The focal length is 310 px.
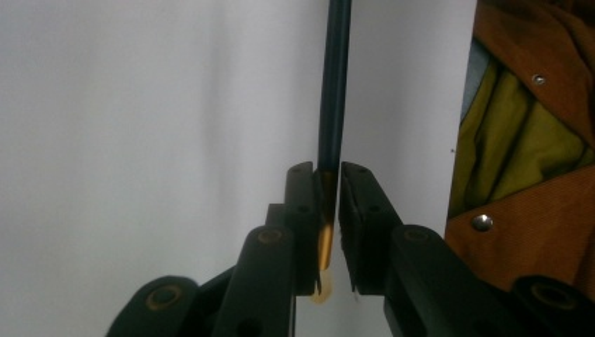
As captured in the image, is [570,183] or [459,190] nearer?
[570,183]

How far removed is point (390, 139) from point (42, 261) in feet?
0.65

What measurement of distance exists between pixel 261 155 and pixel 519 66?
23.0cm

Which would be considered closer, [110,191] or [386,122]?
[110,191]

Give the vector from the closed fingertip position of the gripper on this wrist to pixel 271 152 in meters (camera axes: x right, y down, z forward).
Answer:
(-0.024, -0.016, 0.057)

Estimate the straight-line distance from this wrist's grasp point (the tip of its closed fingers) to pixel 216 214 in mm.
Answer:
77

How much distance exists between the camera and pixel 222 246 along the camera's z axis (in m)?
0.17

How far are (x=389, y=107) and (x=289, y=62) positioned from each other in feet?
0.21

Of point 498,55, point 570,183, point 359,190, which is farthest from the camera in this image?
point 498,55

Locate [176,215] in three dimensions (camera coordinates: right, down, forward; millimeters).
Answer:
(-65, 25, 162)

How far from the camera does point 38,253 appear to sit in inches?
6.00

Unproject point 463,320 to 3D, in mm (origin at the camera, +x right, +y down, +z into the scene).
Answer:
(26, 24, 48)

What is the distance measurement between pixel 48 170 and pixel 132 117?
49 millimetres

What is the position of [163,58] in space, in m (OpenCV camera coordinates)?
(-0.072, -0.059, 0.162)

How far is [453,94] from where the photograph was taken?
0.612 feet

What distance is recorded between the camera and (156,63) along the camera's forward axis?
16.1cm

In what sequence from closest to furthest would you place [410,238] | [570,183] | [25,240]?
[410,238], [25,240], [570,183]

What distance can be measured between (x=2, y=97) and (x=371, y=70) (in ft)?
0.63

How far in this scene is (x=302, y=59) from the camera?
173mm

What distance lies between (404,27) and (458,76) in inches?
1.77

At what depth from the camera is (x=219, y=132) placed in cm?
16.6

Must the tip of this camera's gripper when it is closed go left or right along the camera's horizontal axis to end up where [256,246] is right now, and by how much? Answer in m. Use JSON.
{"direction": "left", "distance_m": 0.019}

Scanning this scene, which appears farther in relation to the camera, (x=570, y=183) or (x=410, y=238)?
(x=570, y=183)

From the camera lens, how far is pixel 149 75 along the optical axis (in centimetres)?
16.1

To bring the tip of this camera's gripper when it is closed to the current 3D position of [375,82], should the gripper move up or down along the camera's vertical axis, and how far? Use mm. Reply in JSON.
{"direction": "up", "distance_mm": 58}

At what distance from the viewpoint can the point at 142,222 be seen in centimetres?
16.0

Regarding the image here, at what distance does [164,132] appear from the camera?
0.531 feet
